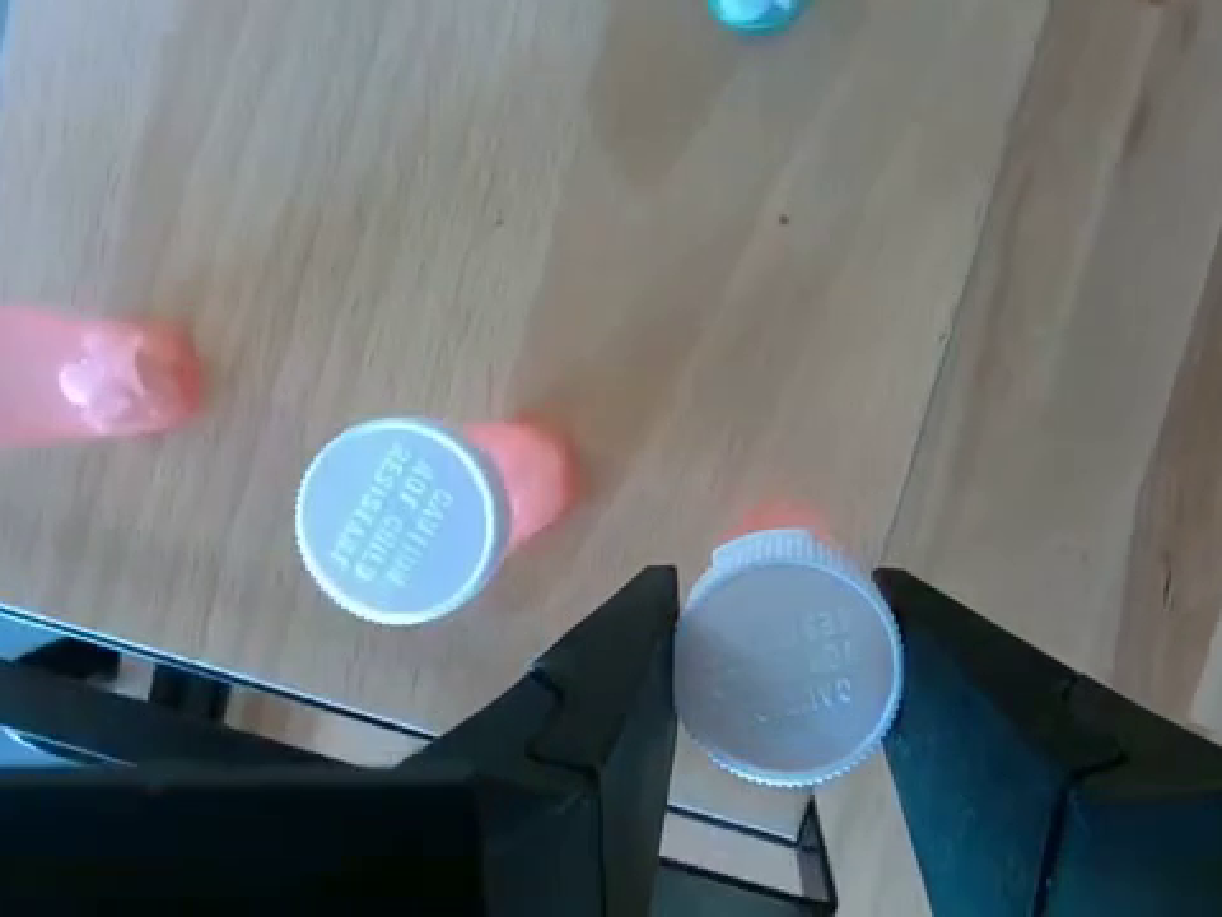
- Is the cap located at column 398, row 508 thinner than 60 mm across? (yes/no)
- Yes
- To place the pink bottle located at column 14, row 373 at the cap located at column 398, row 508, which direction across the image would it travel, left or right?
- Right
